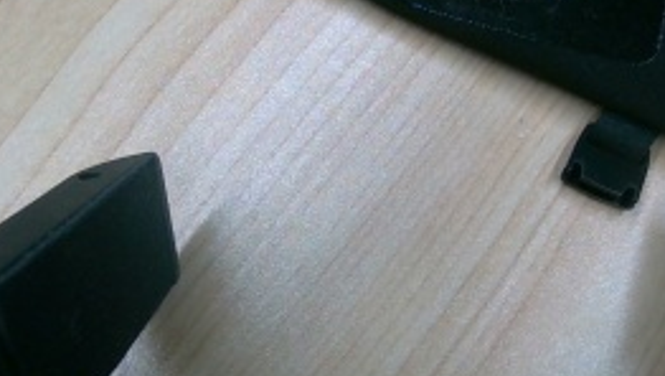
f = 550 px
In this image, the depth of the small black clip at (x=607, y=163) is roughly 0.095 m.
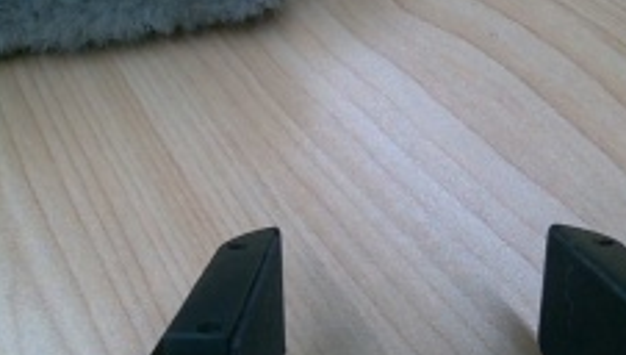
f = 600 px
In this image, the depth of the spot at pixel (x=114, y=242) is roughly 0.129 m.
